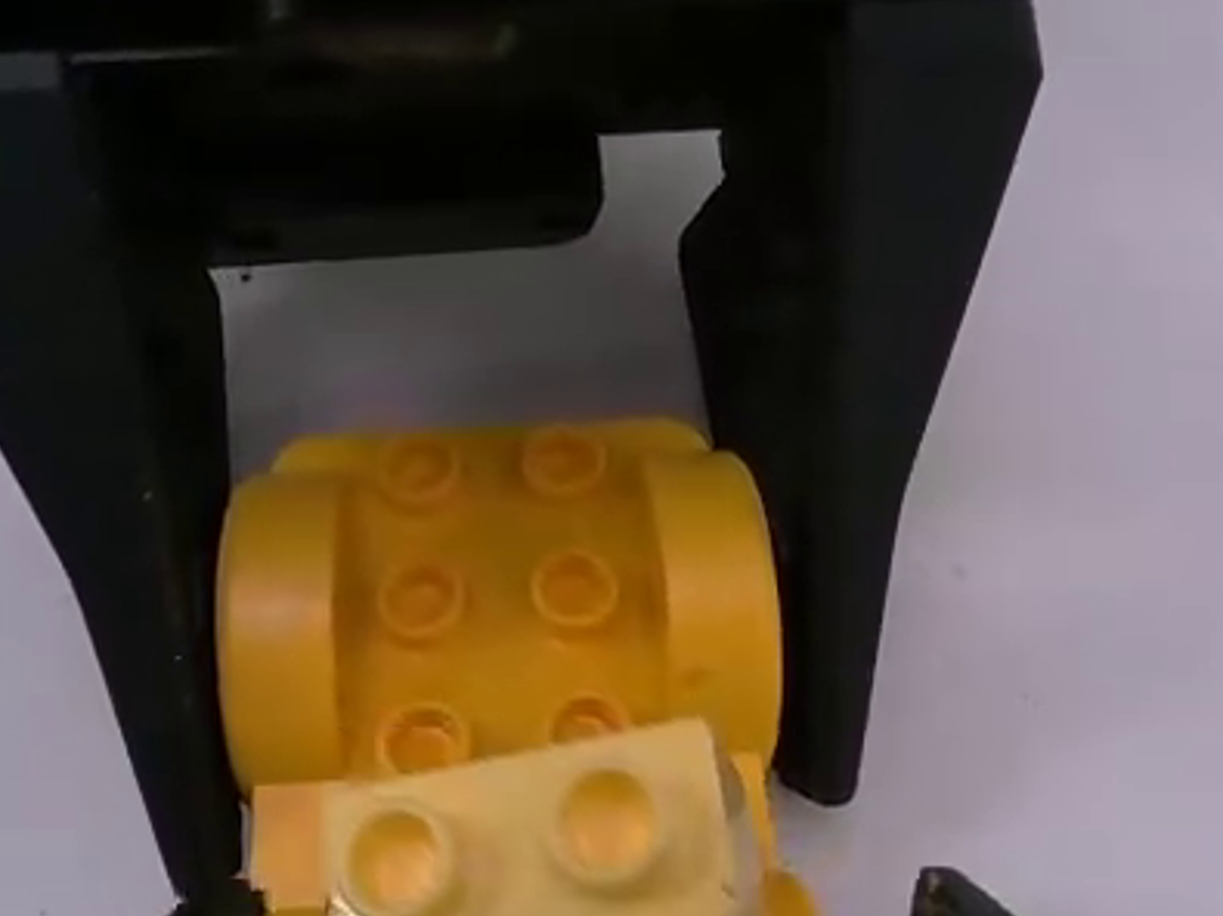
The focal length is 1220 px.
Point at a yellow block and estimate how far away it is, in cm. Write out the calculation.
Position in the image: (438, 598)
Edge pixels: (216, 617), (773, 587)
Size in pixels = sqrt((773 - 216)^2 + (617 - 587)^2) = 558 px
Actual size ≈ 5.3 cm
Distance = focal length * actual size / size in pixels = 1220 * 5.3 / 558 = 11.6 cm
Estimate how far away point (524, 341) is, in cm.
17.4
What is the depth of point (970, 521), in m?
0.16
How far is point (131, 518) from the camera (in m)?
0.11
